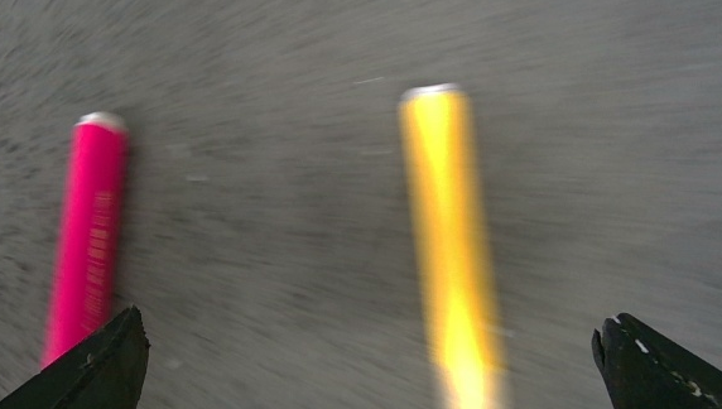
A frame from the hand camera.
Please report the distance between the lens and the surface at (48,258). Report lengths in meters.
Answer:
It's 0.185 meters away.
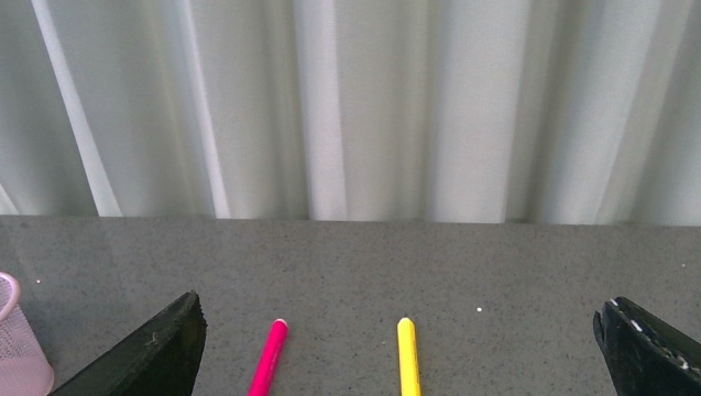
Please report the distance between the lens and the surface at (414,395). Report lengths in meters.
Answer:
It's 0.385 meters away.
